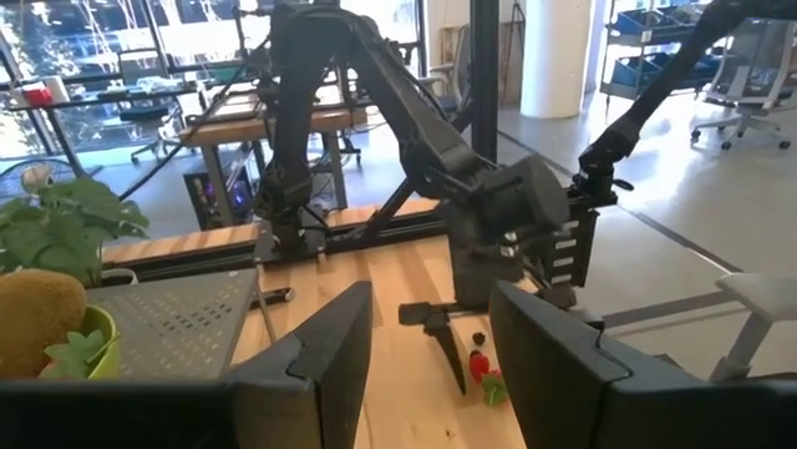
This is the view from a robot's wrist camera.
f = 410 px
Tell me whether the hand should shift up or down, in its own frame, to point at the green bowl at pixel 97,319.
down

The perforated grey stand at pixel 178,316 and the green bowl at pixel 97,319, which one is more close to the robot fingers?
green bowl

